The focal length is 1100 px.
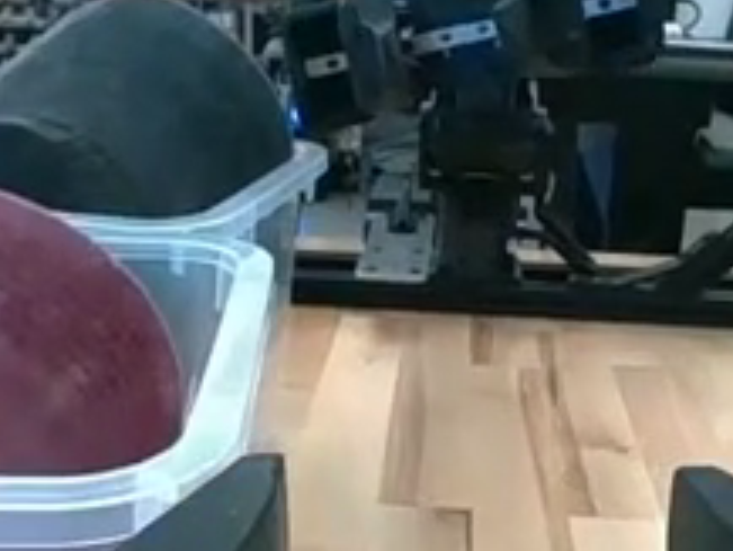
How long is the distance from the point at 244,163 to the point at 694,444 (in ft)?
0.943

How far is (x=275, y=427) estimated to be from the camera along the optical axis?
59.6cm

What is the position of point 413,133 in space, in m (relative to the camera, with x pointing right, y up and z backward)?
(0.032, 0.094, -0.738)

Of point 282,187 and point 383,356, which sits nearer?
point 282,187

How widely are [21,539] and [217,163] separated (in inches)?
11.90

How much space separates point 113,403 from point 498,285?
0.504 meters

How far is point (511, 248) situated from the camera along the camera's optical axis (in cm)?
78.4

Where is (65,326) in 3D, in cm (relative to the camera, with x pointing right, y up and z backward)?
(-8.4, -1.4, -30.7)

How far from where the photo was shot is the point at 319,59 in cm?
56.8

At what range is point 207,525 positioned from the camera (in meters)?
0.086

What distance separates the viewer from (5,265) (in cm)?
30.9

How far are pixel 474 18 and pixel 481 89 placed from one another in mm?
38

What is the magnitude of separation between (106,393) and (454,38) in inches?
12.48

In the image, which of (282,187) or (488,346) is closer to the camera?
(282,187)

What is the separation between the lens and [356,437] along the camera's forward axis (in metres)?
0.585

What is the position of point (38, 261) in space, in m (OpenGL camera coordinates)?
(-0.093, 0.004, -0.313)

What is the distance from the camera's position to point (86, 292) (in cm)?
31.5

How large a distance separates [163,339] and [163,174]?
151 millimetres

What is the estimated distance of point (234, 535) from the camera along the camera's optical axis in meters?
0.084

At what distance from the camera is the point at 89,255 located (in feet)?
1.063
